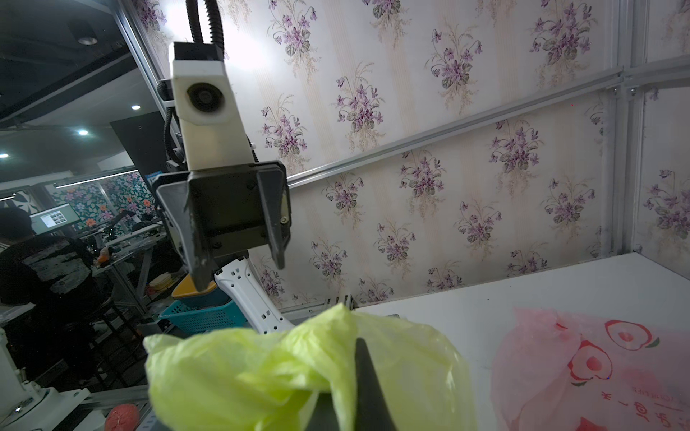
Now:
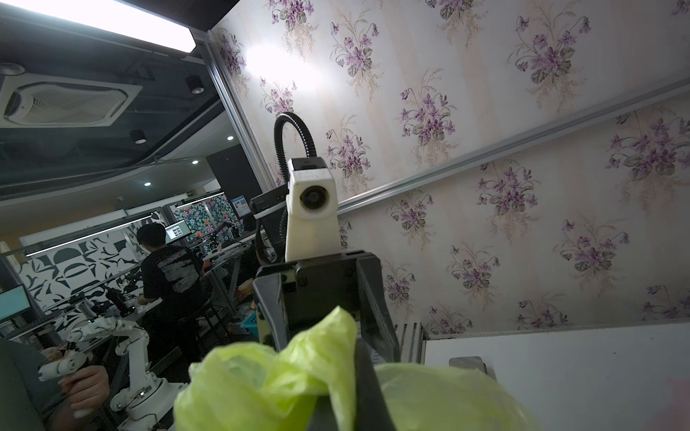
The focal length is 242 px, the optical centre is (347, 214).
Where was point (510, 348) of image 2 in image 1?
[420, 305]
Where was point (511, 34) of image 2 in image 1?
[428, 43]
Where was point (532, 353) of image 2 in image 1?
[436, 307]
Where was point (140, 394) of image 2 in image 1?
[16, 410]
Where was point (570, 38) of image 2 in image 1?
[468, 55]
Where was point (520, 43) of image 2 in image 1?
[434, 53]
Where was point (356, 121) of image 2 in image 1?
[293, 101]
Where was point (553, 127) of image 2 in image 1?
[456, 125]
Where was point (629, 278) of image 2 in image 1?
[500, 246]
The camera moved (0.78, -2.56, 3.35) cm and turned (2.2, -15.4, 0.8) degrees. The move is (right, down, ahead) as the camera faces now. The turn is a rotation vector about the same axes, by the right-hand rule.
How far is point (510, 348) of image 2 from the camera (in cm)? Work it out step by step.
Same point in image 1: (420, 305)
Lens distortion: small, but non-square pixels can throw off triangulation
Depth ≈ 52.1 cm
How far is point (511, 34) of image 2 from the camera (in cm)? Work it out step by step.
Same point in image 1: (428, 43)
Lens distortion: small, but non-square pixels can throw off triangulation
Depth ≈ 45.5 cm
